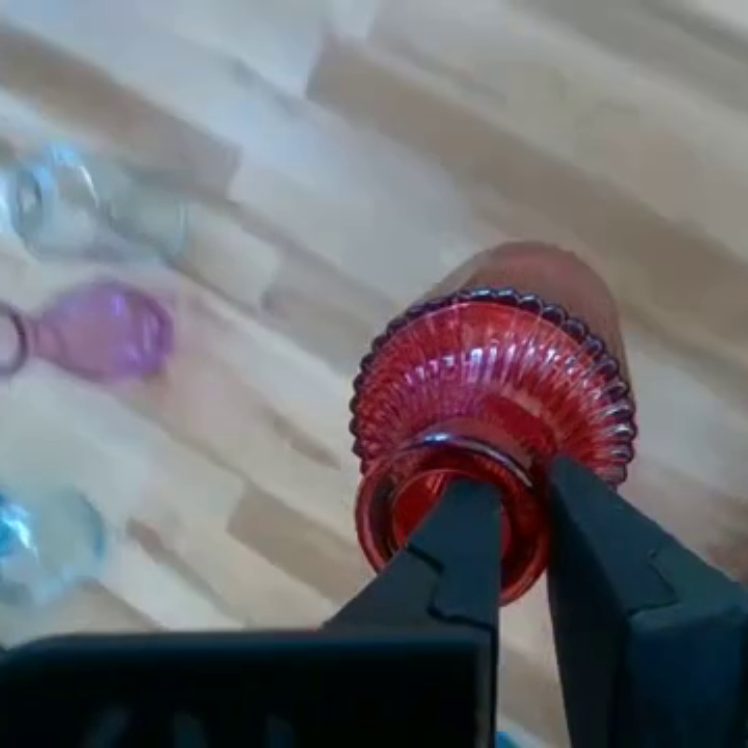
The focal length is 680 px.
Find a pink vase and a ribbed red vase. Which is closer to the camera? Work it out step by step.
Pink vase: pixel (100, 333), depth ≈ 37.2 cm
Ribbed red vase: pixel (493, 381), depth ≈ 12.0 cm
Depths: 12.0 < 37.2
Answer: ribbed red vase
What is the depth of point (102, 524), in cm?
45.9
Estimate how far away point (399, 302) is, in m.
0.392
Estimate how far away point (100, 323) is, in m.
0.371
